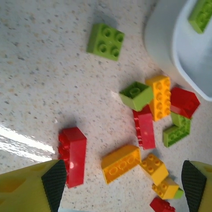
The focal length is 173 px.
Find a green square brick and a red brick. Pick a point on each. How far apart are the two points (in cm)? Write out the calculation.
Green square brick: pixel (106, 40), depth ≈ 17.7 cm
Red brick: pixel (72, 154), depth ≈ 18.6 cm
Difference across the image ≈ 12.6 cm
Depth difference = 18.6 - 17.7 = 0.9 cm
Total distance = sqrt(difference across the image^2 + depth difference^2) = sqrt(12.6^2 + 0.9^2) = 12.6 cm
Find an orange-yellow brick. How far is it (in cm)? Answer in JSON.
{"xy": [120, 164], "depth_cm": 24.8}
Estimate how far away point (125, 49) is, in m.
0.216
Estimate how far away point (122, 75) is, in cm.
22.6
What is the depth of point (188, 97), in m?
0.257
